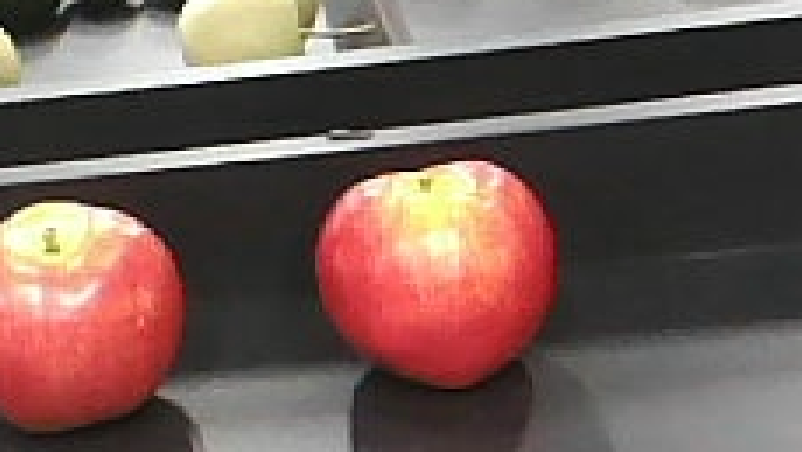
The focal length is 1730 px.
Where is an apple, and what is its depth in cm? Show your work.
Position in the image: (68, 306)
Edges: (64, 201), (64, 429)
Size in the image = 429 - 201 = 228 px
Physical size ≈ 9.7 cm
Distance from the camera = focal length × physical size / size in the image = 1730 × 9.7 / 228 = 73.6 cm
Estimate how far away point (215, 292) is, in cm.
82.8
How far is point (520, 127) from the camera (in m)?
0.793
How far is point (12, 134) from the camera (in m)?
0.911
